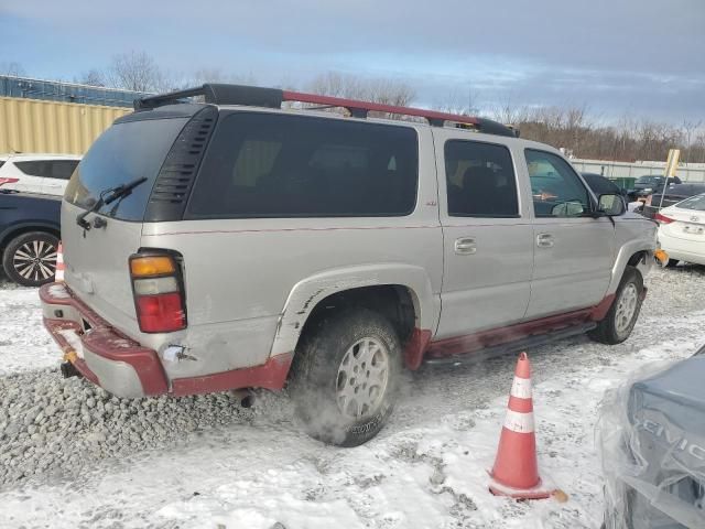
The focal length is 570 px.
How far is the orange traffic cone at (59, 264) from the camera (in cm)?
460.9
